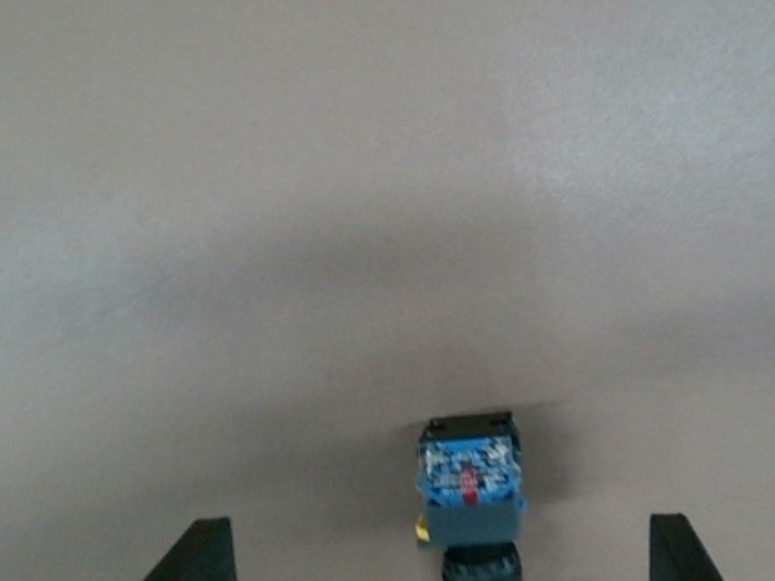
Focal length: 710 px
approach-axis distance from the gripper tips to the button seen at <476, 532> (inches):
3.0
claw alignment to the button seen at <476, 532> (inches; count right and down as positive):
[0.3, 1.6]
